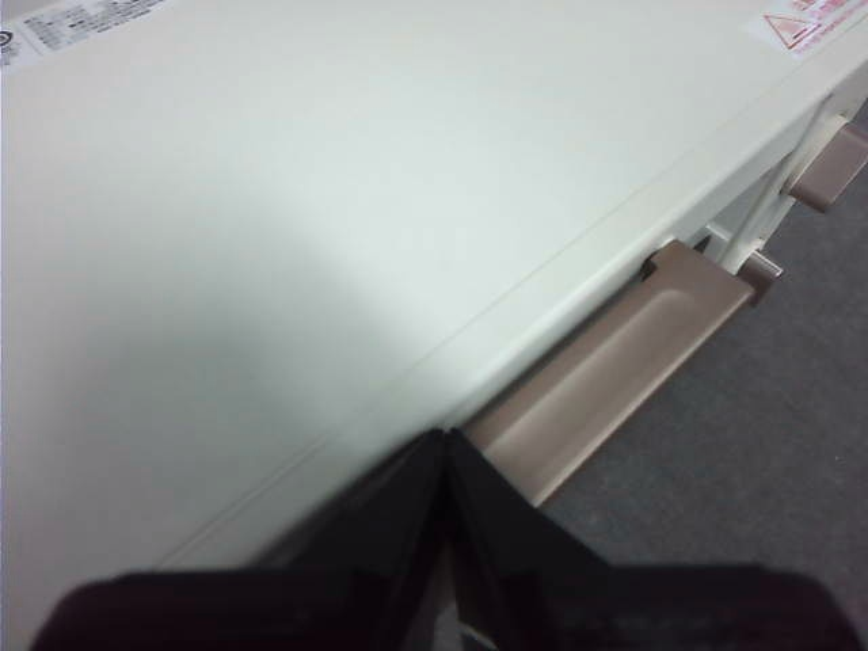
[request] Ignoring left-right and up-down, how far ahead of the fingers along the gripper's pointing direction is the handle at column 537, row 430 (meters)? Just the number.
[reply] 0.025
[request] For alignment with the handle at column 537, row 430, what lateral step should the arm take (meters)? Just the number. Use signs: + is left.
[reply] -0.021
